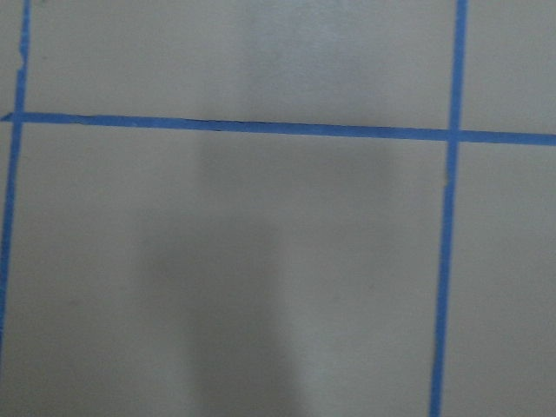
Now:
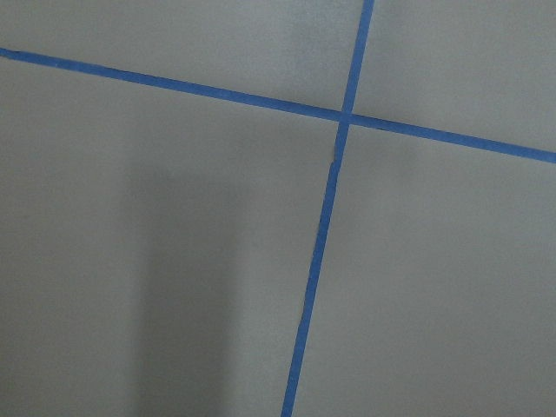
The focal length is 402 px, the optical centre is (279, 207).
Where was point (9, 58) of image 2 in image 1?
[88, 124]
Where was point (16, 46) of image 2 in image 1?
[93, 110]
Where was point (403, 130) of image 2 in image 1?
[520, 141]
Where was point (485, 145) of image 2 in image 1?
out of view
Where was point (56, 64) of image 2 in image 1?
[136, 123]
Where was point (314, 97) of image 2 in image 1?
[417, 119]
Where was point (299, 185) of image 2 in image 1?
[413, 216]
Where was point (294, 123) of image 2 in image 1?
[398, 150]
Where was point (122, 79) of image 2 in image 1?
[207, 129]
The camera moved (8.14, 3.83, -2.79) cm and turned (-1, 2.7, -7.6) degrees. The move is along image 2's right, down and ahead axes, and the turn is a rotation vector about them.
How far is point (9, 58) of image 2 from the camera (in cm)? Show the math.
Same point in image 1: (88, 124)
Lens distortion: small
Corrected for the turn = (88, 124) rotated by (1, -2.7, 7.6) degrees = (77, 88)
Shift in x = 77 - 9 = 68 px
Pixels from centre = 77 - 279 = -202 px
Depth = (focal length * move right - pixels from centre * move ahead) / shift = (402 * 8.14 - (-202) * (-2.79)) / 68 = (3272.28 - 563.58) / 68 = 2708.7 / 68 = 39.8 cm
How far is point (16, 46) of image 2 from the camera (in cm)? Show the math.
Same point in image 1: (93, 110)
Lens distortion: small
Corrected for the turn = (93, 110) rotated by (1, -2.7, 7.6) degrees = (84, 75)
Shift in x = 84 - 16 = 68 px
Pixels from centre = 84 - 279 = -195 px
Depth = (focal length * move right - pixels from centre * move ahead) / shift = (402 * 8.14 - (-195) * (-2.79)) / 68 = (3272.28 - 544.05) / 68 = 2728.23 / 68 = 40.1 cm
